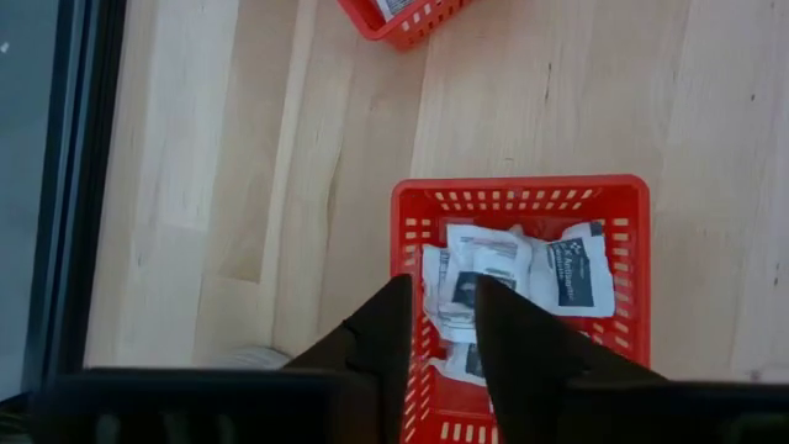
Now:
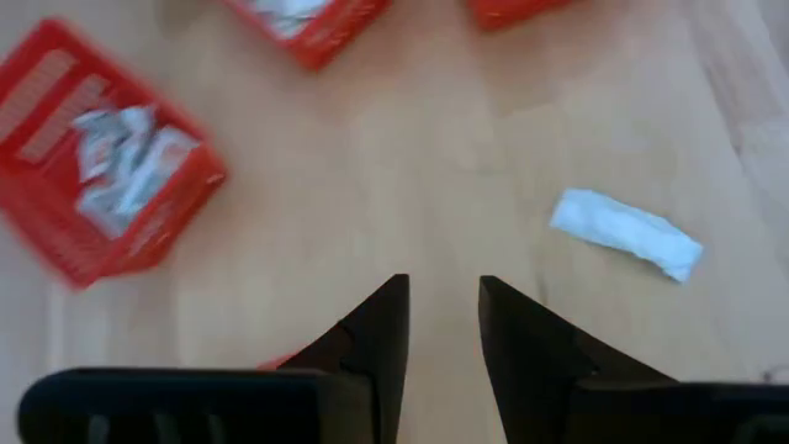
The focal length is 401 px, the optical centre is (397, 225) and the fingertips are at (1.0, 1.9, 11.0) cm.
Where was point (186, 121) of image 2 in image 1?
out of view
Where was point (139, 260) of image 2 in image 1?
[406, 37]
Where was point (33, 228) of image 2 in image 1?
out of view
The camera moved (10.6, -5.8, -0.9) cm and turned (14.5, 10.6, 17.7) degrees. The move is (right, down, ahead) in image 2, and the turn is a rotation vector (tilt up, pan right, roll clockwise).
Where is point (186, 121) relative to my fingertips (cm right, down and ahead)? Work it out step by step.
Match in image 1: out of view, so can't triangulate
Depth ~ 24.5 cm
Right of the camera = (x - centre x) * depth / focal length = (186 - 397) * 24.5 / 401 = -12.9 cm
Down from the camera = (y - centre y) * depth / focal length = (121 - 225) * 24.5 / 401 = -6.4 cm
From the fingertips = (right, down, depth) - fingertips = (-12.9, -6.4, 24.5) - (1.0, 1.9, 11.0) = (-13.9, -8.3, 13.5) cm
Between the fingers? no
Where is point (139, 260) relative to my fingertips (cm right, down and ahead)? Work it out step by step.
Match in image 1: (406, 37)
Lens distortion: small
Corrected for the turn = (406, 37) rotated by (-14.5, -10.6, -17.7) degrees = (294, 162)
Parallax in x = 294 - 139 = 155 px
Pixels from centre = 294 - 397 = -103 px
Depth = (focal length * move right - pixels from centre * move ahead) / parallax = (401 * 10.6 - (-103) * (-0.9)) / 155 = (4250.6 - 92.7) / 155 = 4157.9 / 155 = 26.8 cm
Right of the camera ~ -17.4 cm
Down from the camera ~ 2.4 cm
From the fingertips = (right, down, depth) - fingertips = (-17.4, 2.4, 26.8) - (1.0, 1.9, 11.0) = (-18.4, 0.5, 15.8) cm
Between the fingers? no
